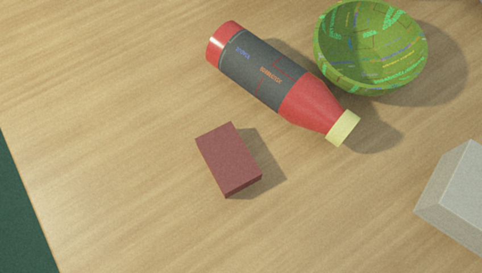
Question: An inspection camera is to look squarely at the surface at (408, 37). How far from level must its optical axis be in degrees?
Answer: 16°

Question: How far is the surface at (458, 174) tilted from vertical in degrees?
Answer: 89°

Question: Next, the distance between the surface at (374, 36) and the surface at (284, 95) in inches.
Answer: 5.1 inches

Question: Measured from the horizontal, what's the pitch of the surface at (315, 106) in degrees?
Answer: 30°

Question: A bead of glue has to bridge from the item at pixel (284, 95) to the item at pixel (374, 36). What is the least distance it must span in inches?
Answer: 0.3 inches

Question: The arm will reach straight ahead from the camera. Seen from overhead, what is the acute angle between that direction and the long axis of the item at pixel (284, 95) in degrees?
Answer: 51°

